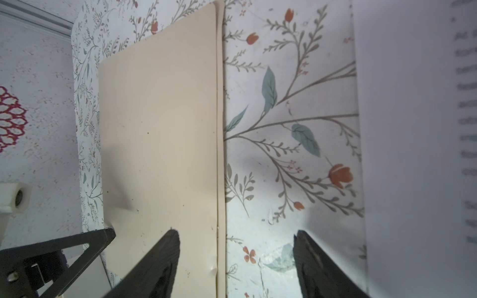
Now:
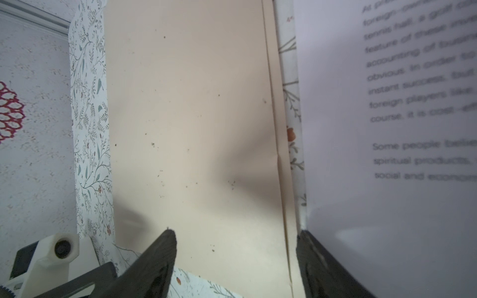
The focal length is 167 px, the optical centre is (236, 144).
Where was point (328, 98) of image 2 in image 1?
[402, 139]
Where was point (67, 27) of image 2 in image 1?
[70, 28]
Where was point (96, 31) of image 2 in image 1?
[102, 35]
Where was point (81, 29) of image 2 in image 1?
[85, 31]
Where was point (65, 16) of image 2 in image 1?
[67, 16]
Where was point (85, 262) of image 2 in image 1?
[93, 276]
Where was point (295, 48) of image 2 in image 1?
[356, 75]
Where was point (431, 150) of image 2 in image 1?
out of view
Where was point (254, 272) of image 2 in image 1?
out of view
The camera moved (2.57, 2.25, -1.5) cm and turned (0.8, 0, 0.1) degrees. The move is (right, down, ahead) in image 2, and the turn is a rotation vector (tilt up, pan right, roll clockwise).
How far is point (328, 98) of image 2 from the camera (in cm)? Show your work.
Same point in image 1: (402, 139)
Lens distortion: small
Corrected for the turn = (402, 139) rotated by (-0.8, 0, -0.1) degrees = (402, 141)
Shift in x = 402 - 328 = 74 px
Pixels from centre = 402 - 236 = 166 px
Depth = (focal length * move right - pixels from centre * move ahead) / shift = (167 * 2.57 - 166 * (-1.5)) / 74 = (429.19 - (-249)) / 74 = 678.19 / 74 = 9.2 cm
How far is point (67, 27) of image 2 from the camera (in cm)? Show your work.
Same point in image 1: (70, 28)
Lens distortion: small, but non-square pixels can throw off triangulation
Depth ≈ 48.5 cm
